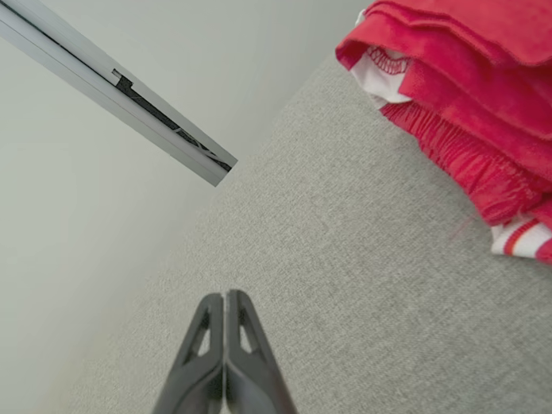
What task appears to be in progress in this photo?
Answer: Handling or folding clothing
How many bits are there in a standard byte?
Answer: Eight
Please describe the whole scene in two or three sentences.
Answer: A grey gripper with two fingers extends from the bottom edge over a grey, fabric-like surface. Folded red fabric with some white portions lies at the upper right. At the upper left, a pale metal rail with a dark slot stands against a plain, light background.
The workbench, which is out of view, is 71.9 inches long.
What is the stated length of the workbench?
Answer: 71.9 inches
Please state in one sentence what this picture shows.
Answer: The picture shows a gripper over a grey textured surface, with folded red and white fabric at the upper right.
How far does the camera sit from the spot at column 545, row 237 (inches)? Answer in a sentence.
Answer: Its depth is about 5.4 in.
